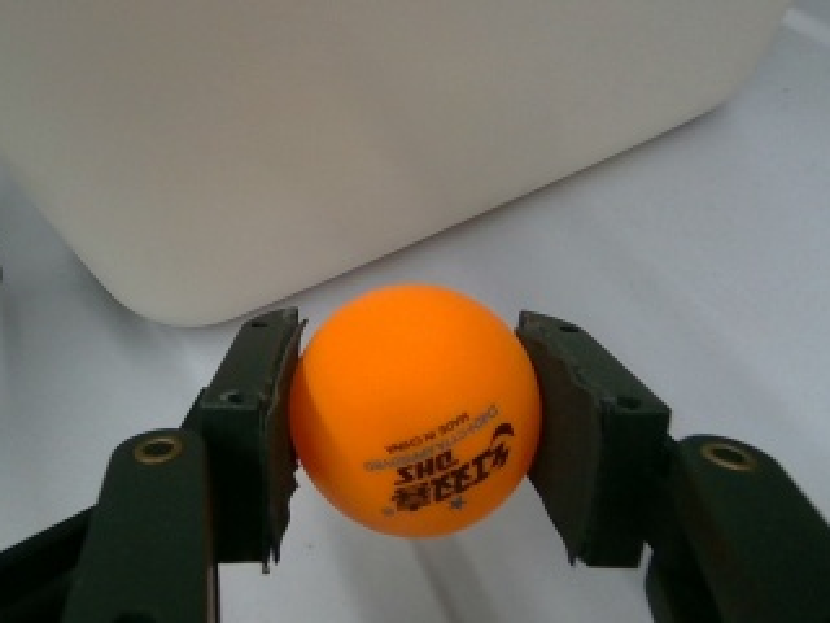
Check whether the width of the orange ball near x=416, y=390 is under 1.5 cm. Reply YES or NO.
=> NO
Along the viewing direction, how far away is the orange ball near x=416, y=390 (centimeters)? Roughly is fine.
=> 6
